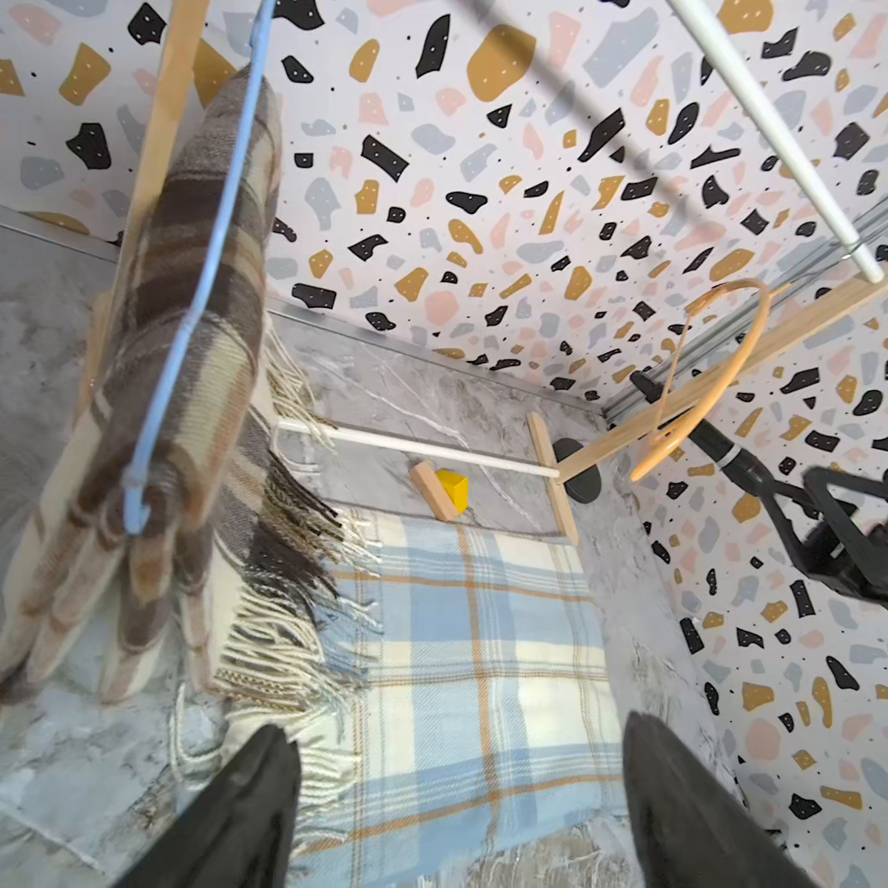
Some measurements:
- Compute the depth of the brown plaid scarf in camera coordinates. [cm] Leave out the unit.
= 38
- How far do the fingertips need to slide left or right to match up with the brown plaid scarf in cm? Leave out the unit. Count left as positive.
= 17
